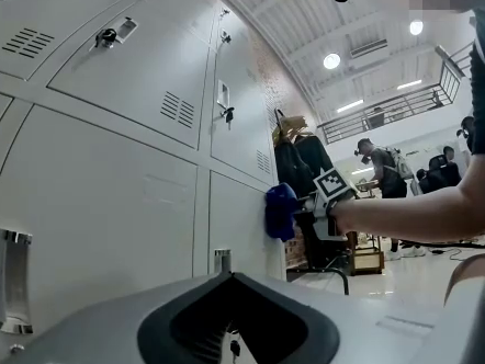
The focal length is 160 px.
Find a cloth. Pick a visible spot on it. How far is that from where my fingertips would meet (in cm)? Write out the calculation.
Where the fingertips would meet: pixel (241, 271), depth ≈ 11.0 cm
Cloth: pixel (280, 211), depth ≈ 41.0 cm
Forward = object depth - fingertip depth = 41.0 - 11.0 = 30.0 cm
Right of the fingertips ≈ 12.0 cm
Down from the fingertips ≈ -1.3 cm
Distance = sqrt(forward^2 + right^2 + down^2) = sqrt(30.0^2 + 12.0^2 + (-1.3)^2) = 32.3 cm
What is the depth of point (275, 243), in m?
0.429
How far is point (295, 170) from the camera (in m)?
1.171
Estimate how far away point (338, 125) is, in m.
4.094
